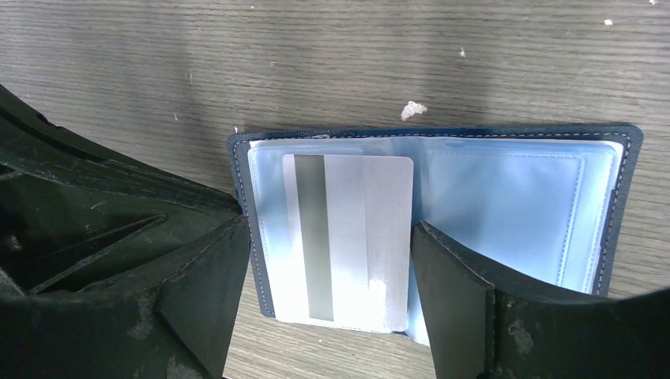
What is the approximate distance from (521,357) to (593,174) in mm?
88

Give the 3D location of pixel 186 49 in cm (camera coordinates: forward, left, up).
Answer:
(15.8, 7.0, 6.6)

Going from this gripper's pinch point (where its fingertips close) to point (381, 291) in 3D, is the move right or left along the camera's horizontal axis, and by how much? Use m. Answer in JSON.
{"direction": "right", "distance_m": 0.023}

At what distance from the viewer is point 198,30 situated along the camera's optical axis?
0.153 metres

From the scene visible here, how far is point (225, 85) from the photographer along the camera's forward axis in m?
0.158

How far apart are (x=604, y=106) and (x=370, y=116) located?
0.084 meters

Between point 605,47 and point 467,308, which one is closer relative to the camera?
point 467,308

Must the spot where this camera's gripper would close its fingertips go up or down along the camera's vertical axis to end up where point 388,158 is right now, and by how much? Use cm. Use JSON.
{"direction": "up", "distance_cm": 3.0}

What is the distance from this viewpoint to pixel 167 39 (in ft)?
0.521

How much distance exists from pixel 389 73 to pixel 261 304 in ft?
0.417

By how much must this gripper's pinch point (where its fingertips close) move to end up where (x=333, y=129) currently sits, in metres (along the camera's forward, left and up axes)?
(0.001, -0.002, 0.044)

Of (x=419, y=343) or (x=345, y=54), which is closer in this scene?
(x=345, y=54)

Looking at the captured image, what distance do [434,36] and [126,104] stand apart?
15.7 centimetres

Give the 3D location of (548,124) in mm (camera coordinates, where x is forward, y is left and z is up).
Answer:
(125, -78, 25)

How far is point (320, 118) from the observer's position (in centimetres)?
15.0

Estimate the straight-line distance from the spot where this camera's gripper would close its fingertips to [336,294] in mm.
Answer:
35

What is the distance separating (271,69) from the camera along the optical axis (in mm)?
149

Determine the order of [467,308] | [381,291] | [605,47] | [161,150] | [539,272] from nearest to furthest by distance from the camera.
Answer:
[467,308] → [605,47] → [539,272] → [381,291] → [161,150]

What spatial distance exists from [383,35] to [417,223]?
0.249 feet

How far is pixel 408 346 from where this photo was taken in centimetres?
17.8

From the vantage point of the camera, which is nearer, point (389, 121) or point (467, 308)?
point (467, 308)

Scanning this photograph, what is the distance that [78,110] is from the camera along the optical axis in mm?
189

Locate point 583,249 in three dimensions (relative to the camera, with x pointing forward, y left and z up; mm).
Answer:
(129, -94, -23)

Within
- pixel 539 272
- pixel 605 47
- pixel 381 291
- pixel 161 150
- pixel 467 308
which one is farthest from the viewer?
pixel 161 150

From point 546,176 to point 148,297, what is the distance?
13.1cm

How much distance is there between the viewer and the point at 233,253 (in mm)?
126

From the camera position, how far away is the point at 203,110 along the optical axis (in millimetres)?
166
